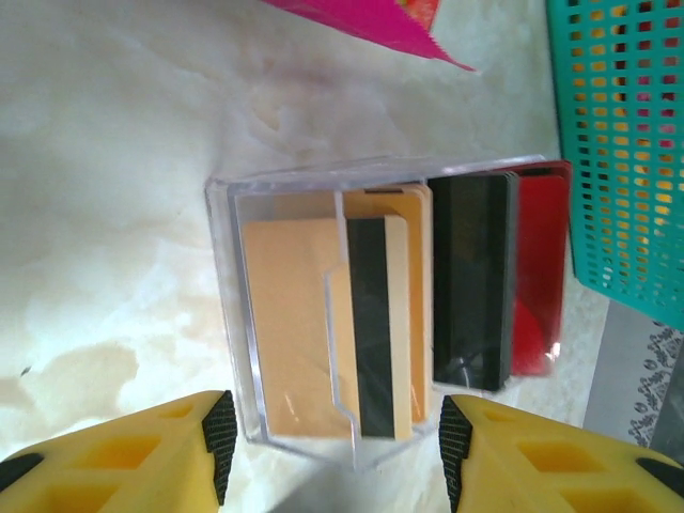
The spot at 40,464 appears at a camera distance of 0.061 m.
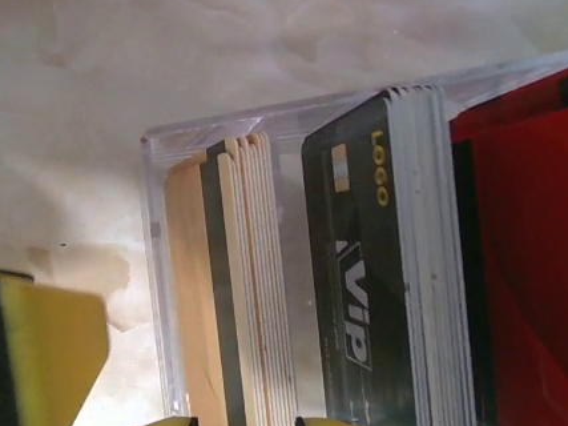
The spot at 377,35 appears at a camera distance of 0.172 m.
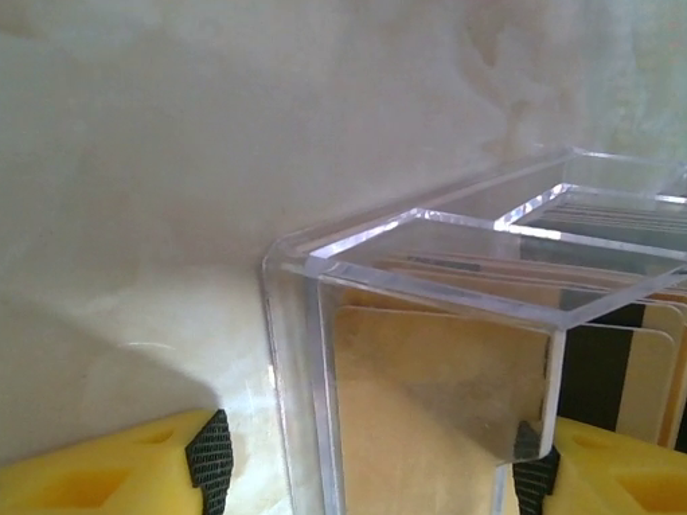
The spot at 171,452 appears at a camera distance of 0.075 m.
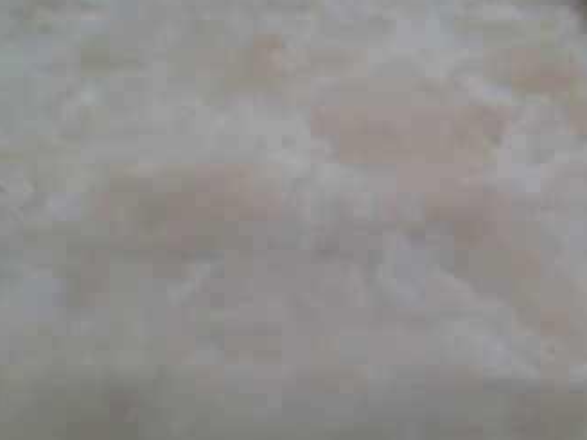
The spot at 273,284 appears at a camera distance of 0.214 m.
